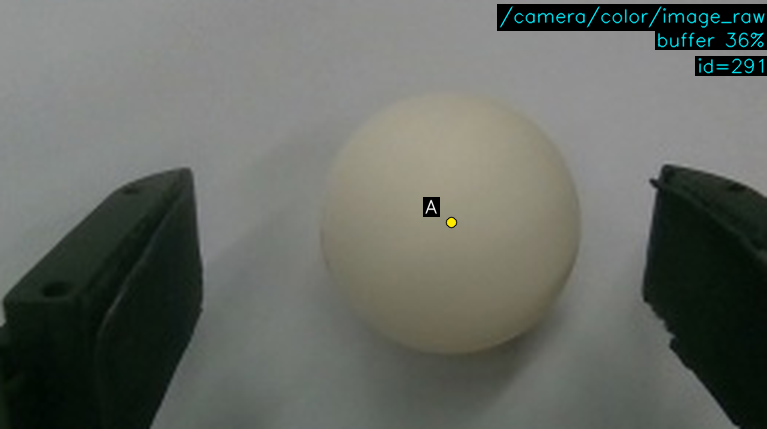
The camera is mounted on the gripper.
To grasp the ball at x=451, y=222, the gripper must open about 3.7 cm.
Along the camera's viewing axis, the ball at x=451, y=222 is 8.5 cm out.
